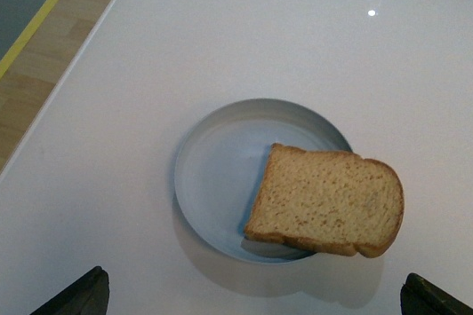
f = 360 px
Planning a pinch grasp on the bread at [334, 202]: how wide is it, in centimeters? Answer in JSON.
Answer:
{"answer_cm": 14}
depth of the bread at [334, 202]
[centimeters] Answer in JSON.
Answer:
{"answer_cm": 35}
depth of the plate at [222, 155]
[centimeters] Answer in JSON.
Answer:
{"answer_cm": 41}
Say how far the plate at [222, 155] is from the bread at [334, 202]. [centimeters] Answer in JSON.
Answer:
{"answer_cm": 14}
